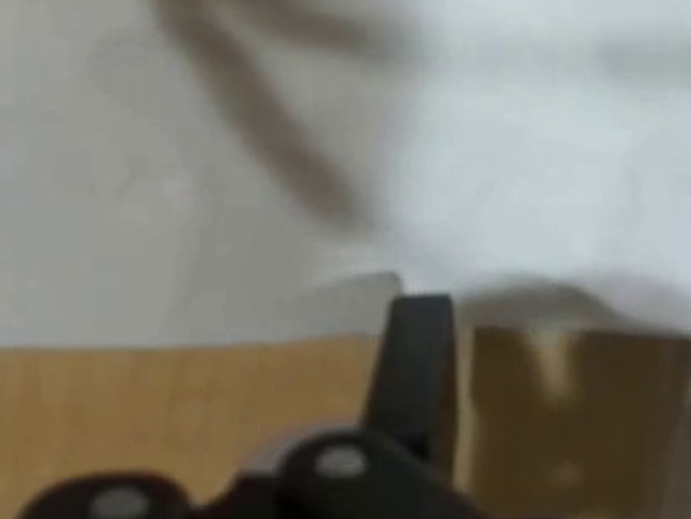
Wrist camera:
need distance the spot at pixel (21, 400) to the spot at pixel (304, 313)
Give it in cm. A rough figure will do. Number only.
4
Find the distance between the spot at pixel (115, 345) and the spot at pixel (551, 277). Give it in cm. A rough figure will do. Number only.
6
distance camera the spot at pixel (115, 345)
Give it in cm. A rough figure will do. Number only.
18
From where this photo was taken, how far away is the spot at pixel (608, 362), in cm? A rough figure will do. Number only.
17
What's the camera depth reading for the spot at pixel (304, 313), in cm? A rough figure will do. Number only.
17
